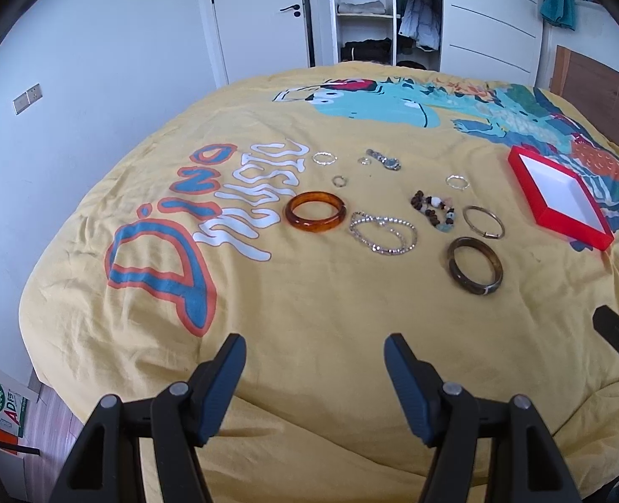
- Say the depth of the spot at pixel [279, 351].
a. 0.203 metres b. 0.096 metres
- a
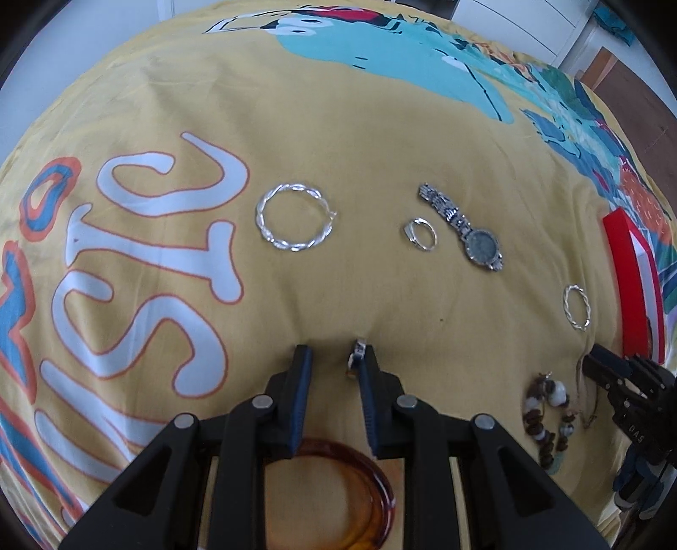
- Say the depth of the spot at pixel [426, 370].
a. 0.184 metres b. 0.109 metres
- b
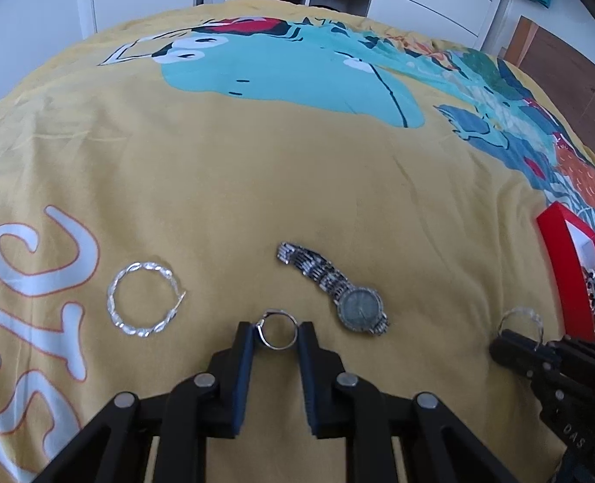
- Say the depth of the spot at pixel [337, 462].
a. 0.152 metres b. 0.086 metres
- b
